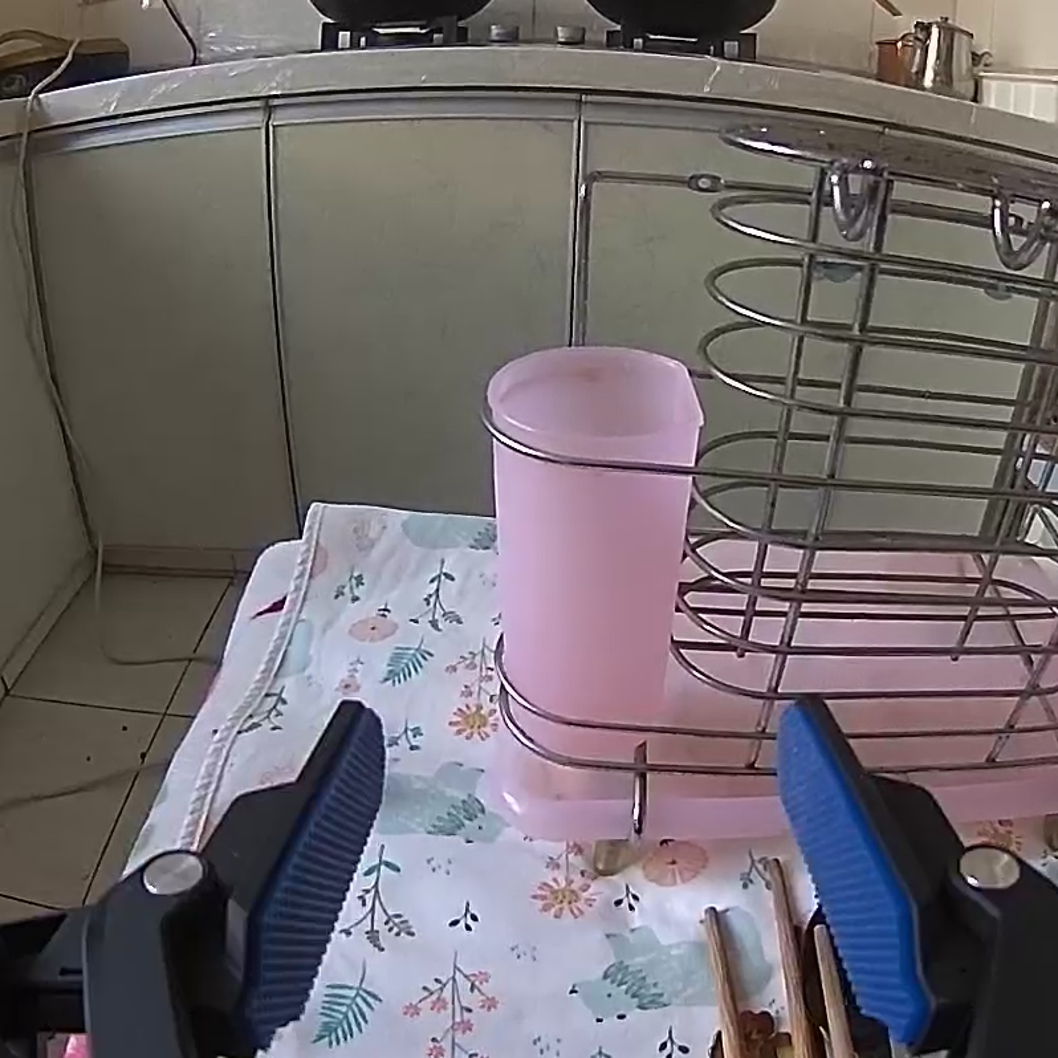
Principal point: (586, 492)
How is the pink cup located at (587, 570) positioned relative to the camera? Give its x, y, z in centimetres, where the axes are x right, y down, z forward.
(0.1, 1.8, 23.2)
